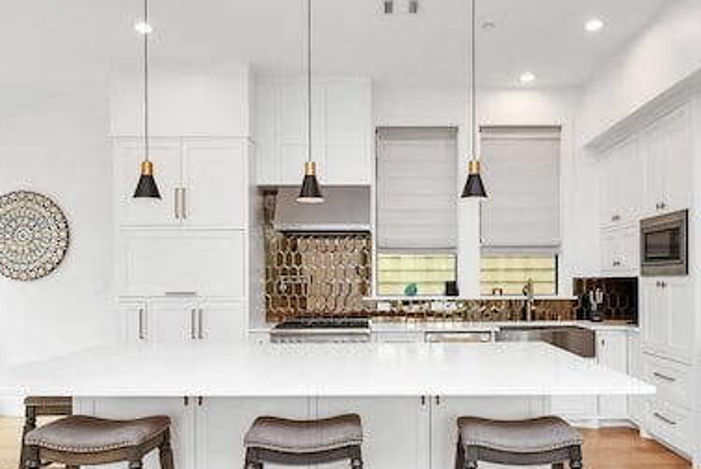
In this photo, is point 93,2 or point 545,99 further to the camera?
point 545,99

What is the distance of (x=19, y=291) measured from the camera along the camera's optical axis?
19.1ft

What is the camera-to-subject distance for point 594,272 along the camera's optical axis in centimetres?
546

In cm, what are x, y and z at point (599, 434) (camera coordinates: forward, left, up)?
(472, -198, -159)

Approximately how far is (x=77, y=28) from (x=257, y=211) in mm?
1903

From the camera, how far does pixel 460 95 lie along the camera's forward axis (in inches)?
222

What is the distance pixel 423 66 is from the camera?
5.07m

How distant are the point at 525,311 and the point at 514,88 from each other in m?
2.04

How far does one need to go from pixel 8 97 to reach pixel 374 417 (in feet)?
16.5

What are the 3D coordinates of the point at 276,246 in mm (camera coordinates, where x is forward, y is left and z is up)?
(5680, 677, -118)

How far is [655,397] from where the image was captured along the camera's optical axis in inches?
172

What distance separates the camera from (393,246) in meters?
5.65

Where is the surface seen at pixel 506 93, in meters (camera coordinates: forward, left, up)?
(5.63, -1.44, 1.28)

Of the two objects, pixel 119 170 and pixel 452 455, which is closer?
pixel 452 455

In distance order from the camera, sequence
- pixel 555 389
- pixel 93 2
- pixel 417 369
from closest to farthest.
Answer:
pixel 555 389
pixel 417 369
pixel 93 2

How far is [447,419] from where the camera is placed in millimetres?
2706

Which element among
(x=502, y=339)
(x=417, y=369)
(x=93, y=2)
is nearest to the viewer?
(x=417, y=369)

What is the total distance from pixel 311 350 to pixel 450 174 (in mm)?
3052

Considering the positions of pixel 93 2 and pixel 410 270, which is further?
pixel 410 270

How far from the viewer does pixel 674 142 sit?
13.7ft

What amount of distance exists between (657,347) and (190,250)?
11.9ft

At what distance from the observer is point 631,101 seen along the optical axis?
14.6 feet

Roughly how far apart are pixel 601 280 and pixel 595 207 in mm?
663
